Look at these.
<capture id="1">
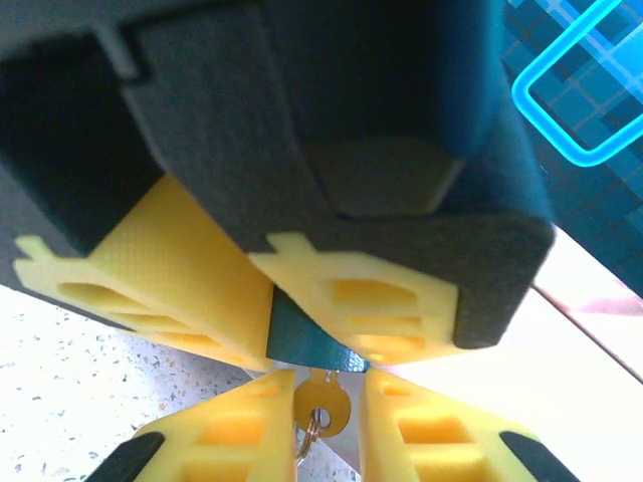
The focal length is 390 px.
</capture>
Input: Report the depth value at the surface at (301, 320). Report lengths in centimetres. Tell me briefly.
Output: Close to 7.9 cm.
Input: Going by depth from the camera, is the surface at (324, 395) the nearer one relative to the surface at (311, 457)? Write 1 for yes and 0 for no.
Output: 1
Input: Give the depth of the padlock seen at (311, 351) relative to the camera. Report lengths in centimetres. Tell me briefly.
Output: Maybe 7.7 cm.
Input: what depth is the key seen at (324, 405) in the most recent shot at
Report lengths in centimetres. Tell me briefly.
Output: Maybe 8.5 cm.
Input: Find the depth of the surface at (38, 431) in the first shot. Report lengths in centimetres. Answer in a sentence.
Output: Its depth is about 14.6 cm.
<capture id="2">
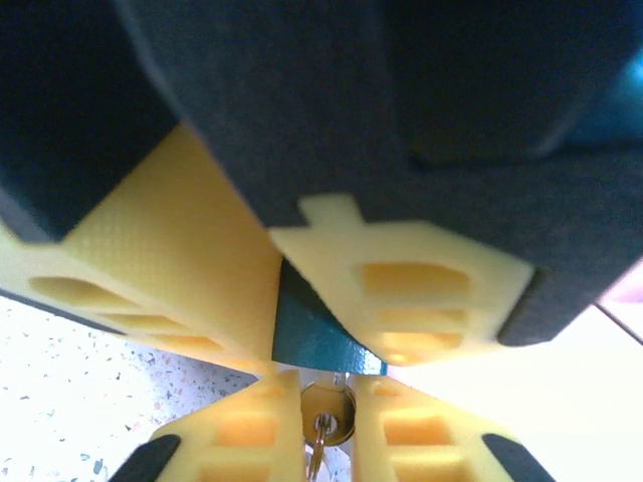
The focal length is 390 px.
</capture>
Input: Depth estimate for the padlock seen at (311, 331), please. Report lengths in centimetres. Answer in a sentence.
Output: It's roughly 7.6 cm from the lens.
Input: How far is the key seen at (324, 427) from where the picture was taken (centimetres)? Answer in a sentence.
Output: The camera is 8.7 cm from the key seen at (324, 427).
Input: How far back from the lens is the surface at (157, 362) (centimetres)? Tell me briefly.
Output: 18.0 cm or so.
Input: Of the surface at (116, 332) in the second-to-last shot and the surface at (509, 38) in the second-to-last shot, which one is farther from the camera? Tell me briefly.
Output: the surface at (509, 38) in the second-to-last shot
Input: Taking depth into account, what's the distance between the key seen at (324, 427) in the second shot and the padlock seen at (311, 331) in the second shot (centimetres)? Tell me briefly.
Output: Best guess: 2.7 cm.
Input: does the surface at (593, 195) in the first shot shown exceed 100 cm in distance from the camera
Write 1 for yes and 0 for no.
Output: 0
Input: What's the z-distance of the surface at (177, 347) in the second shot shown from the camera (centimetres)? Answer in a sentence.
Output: It's 6.8 cm away.
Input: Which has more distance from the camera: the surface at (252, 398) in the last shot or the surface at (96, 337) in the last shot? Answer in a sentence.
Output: The surface at (96, 337) in the last shot lies farther out.
